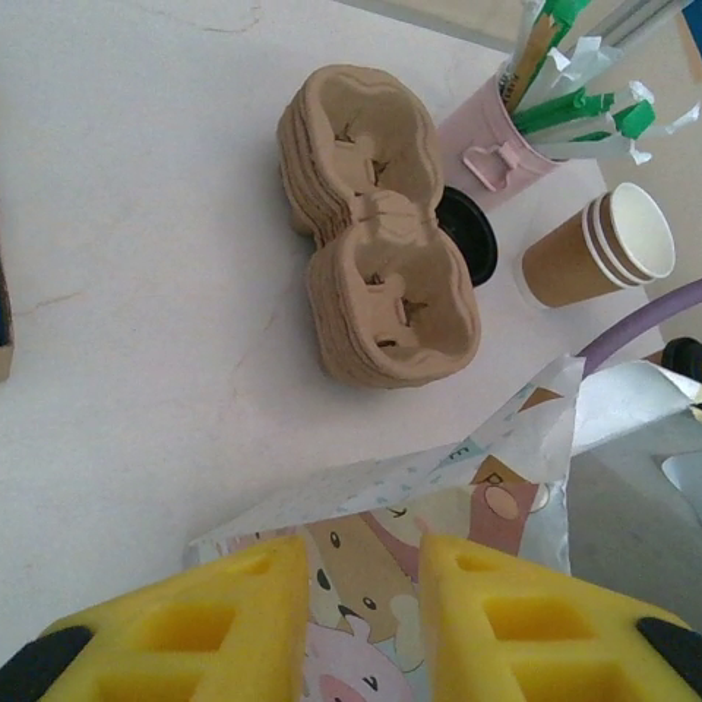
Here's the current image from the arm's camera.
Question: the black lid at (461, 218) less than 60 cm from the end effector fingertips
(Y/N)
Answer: Y.

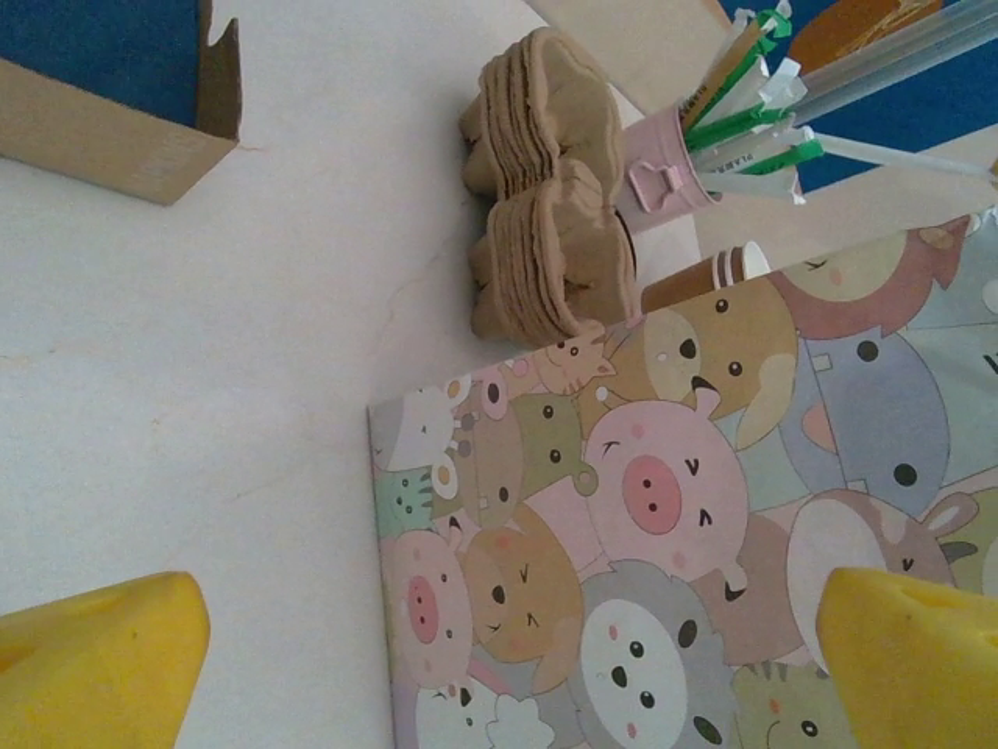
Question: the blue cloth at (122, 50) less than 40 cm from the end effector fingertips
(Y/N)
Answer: Y.

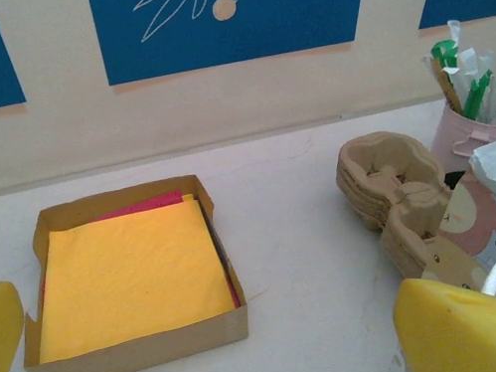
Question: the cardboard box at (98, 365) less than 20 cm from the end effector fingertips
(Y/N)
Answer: N.

